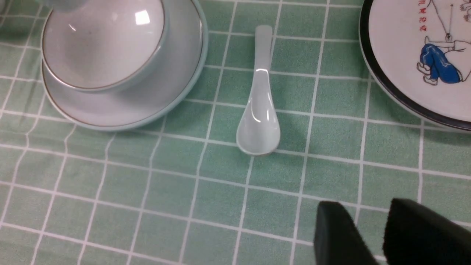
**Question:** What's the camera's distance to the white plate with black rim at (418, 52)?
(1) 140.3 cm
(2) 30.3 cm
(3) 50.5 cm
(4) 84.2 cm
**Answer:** 2

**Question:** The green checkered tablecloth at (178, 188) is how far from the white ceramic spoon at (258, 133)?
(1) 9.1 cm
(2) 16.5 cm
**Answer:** 1

